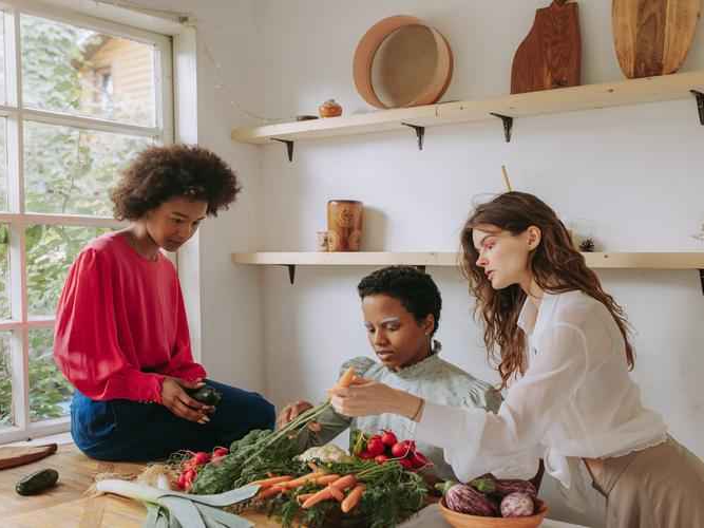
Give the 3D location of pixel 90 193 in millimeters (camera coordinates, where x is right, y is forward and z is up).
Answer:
(-972, 2967, 261)

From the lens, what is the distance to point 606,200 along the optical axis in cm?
250

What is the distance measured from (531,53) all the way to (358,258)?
915mm

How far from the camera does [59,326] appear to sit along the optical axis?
241 cm

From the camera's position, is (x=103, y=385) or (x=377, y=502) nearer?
(x=377, y=502)

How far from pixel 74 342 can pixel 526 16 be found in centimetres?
177

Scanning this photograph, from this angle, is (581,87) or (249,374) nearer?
(581,87)

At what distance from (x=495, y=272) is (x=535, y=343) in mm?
205

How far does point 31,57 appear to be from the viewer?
9.09ft

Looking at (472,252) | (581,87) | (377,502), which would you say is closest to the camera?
(377,502)

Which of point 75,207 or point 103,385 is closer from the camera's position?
point 103,385

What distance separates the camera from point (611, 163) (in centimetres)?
250

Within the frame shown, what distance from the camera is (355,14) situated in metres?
3.09

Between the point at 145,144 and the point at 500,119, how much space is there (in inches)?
54.9

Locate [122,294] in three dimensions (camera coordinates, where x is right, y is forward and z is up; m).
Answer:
(-0.71, 2.48, -0.09)

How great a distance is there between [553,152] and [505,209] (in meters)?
0.86

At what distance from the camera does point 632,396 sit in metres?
1.75

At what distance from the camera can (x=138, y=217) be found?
8.23 ft

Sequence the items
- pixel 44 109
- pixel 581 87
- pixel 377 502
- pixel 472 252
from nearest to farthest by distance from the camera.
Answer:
pixel 377 502
pixel 472 252
pixel 581 87
pixel 44 109

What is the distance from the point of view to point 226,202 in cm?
264

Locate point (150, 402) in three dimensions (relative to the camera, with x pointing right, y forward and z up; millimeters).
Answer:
(-632, 2506, -435)

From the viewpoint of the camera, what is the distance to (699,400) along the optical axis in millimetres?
2365

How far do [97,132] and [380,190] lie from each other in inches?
42.7
